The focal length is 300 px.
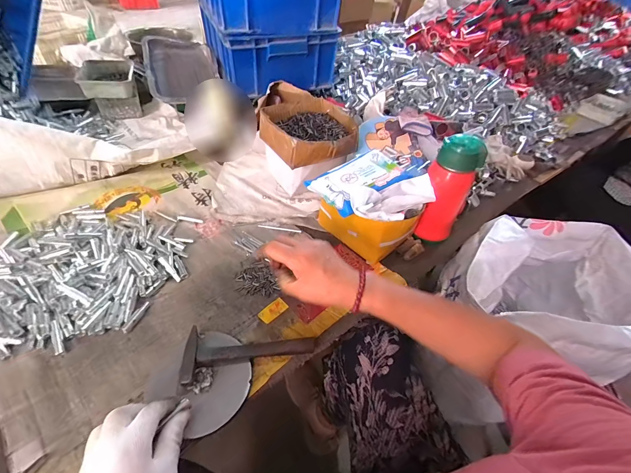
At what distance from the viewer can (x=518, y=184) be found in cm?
76.2

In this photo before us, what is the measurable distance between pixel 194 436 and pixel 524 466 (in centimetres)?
33.2

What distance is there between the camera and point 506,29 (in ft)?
3.76

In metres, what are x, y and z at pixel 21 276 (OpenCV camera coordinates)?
(-0.429, 0.058, 0.438)

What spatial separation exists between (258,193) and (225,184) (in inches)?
3.09

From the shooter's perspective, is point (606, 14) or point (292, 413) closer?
point (292, 413)

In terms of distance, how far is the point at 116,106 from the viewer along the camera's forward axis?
82.2 centimetres

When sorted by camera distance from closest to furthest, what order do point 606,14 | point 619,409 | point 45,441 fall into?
point 619,409 < point 45,441 < point 606,14

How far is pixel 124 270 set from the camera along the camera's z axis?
0.48m

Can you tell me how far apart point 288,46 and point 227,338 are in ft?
2.23

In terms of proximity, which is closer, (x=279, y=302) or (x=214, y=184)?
(x=279, y=302)

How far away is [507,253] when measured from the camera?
582 mm

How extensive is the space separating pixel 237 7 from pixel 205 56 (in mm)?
280

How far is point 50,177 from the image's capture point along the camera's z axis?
60.0 centimetres

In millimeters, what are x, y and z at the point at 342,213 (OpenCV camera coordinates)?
(43, -38, 488)

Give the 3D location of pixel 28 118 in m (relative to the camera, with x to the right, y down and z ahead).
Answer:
(-0.673, -0.276, 0.705)

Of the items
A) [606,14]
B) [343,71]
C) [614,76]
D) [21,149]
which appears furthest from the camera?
[606,14]

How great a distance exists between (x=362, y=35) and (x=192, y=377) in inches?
47.98

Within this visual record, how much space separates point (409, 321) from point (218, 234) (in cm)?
38.2

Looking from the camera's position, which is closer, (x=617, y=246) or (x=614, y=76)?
(x=617, y=246)

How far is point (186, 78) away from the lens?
2.689 ft

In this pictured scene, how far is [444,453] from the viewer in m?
0.48

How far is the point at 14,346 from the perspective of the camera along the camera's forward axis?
40.4 cm
